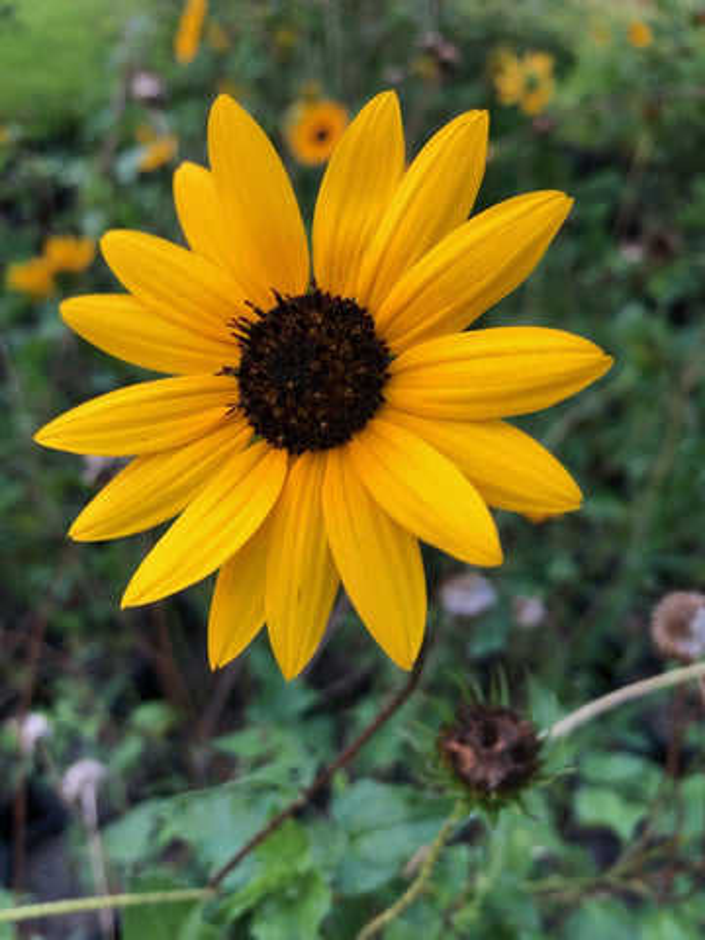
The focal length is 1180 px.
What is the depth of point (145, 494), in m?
0.150
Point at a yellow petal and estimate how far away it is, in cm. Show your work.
Location: (492, 373)
Opposite edges: (384, 386), (610, 359)
Apparent span = sqrt((610 - 384)**2 + (386 - 359)**2) = 228 px
Real span ~ 2.7 cm
Depth = focal length * real span / apparent span = 1180 * 2.7 / 228 = 14.0 cm
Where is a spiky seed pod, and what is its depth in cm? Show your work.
Location: (492, 751)
Opposite edges: (451, 727), (531, 778)
Apparent span = sqrt((531 - 451)**2 + (778 - 727)**2) = 95 px
Real span ~ 1.2 cm
Depth = focal length * real span / apparent span = 1180 * 1.2 / 95 = 14.9 cm
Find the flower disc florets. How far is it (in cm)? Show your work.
Location: (310, 371)
Opposite edges: (282, 447), (335, 298)
Apparent span = sqrt((335 - 282)**2 + (447 - 298)**2) = 158 px
Real span ~ 2.1 cm
Depth = focal length * real span / apparent span = 1180 * 2.1 / 158 = 15.7 cm
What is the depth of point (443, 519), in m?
0.136
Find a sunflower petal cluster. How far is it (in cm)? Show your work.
Location: (308, 380)
Opposite edges: (214, 662), (461, 116)
Apparent span = sqrt((461 - 214)**2 + (662 - 116)**2) = 599 px
Real span ~ 7.6 cm
Depth = focal length * real span / apparent span = 1180 * 7.6 / 599 = 15.0 cm
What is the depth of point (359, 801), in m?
0.170
